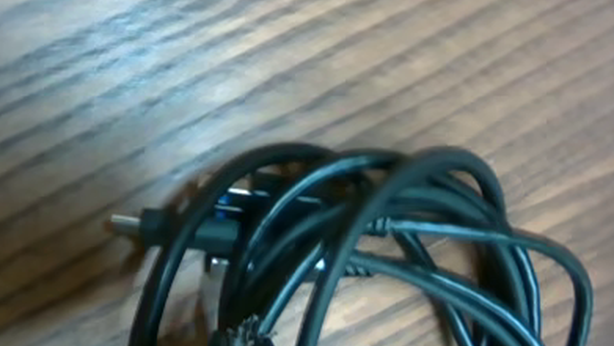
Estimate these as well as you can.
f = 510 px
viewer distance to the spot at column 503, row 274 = 159 mm.
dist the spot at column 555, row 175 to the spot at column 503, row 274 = 41 mm.
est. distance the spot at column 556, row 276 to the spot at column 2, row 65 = 176 mm.
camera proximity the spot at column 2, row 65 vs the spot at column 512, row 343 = The spot at column 2, row 65.
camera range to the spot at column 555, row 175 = 177 mm.
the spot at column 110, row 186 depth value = 117 mm.
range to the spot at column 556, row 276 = 178 mm.
